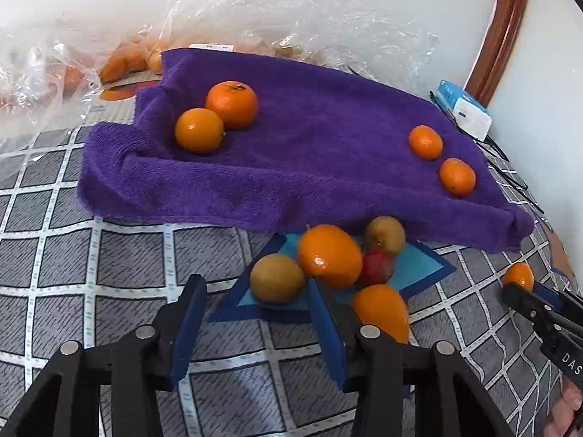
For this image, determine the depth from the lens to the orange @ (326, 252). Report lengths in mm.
122 millimetres
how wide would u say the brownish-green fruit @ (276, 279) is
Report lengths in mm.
26 millimetres
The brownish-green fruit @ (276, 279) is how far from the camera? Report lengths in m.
0.117 metres
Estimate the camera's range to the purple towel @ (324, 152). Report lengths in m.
0.206 metres
